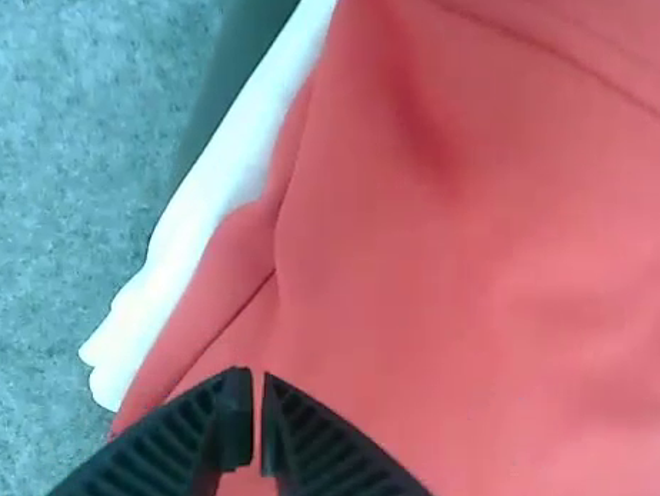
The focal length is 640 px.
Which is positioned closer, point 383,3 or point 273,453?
point 273,453

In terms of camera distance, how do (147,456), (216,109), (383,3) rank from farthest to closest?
(216,109), (383,3), (147,456)

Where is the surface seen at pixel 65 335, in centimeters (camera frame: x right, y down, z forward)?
(-9.2, 3.0, 21.9)

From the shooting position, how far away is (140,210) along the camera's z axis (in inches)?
8.37

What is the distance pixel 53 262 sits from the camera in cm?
21.4

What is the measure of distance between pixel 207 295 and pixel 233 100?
0.195 ft

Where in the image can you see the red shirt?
(483, 270)

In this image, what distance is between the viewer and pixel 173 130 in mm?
208

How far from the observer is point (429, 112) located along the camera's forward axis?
0.184 m

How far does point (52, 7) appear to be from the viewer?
0.195 m

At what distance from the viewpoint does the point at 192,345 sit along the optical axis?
0.186 metres

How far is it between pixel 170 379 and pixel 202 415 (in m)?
0.077

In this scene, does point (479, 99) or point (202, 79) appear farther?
point (202, 79)

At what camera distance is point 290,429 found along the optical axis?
0.368 feet

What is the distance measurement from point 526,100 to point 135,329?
0.128 m

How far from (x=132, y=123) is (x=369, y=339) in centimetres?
10.2

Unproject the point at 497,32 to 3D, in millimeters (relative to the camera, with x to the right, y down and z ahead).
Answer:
(45, -58, 182)

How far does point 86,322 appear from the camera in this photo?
0.219m
